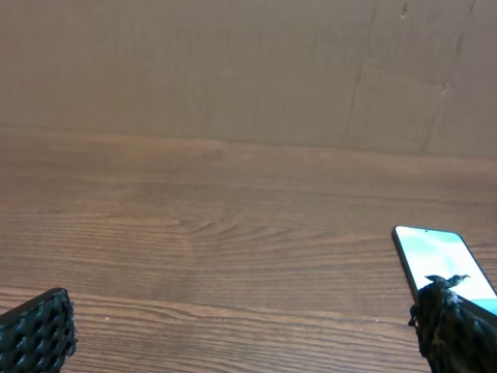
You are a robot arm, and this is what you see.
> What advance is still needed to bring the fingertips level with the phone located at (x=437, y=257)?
Approximately 21.6 cm
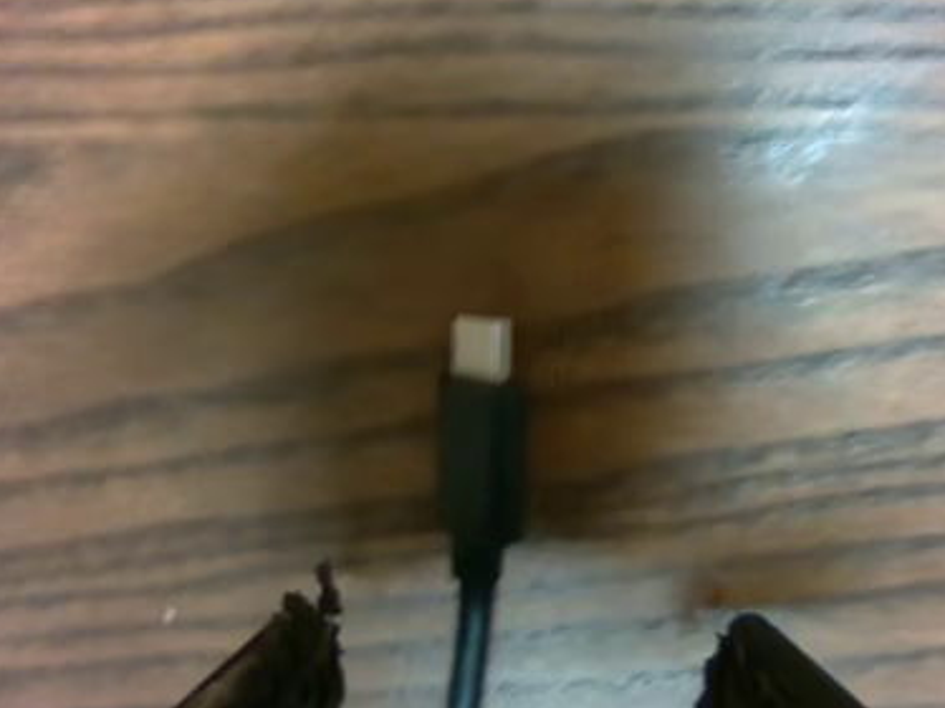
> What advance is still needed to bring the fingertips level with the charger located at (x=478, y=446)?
Approximately 1.6 cm
